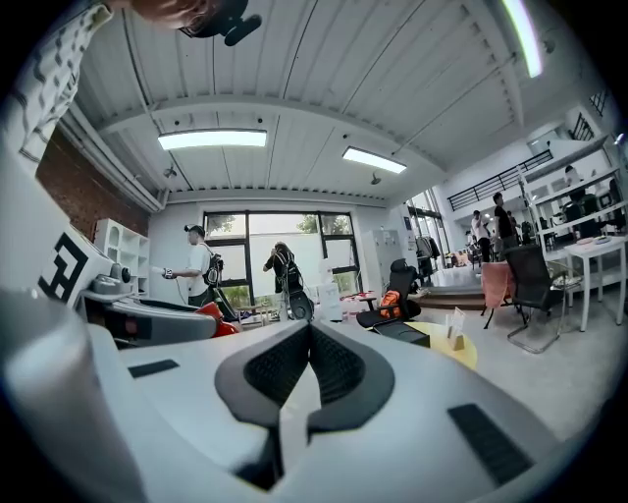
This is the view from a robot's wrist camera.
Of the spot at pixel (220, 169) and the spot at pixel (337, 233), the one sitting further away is the spot at pixel (337, 233).
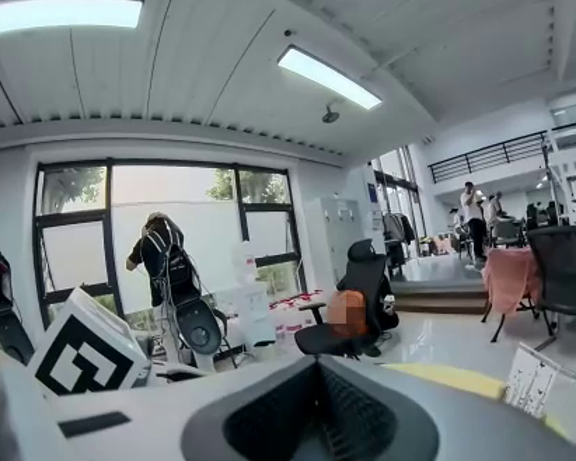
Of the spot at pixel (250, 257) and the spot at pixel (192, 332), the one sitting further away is the spot at pixel (250, 257).
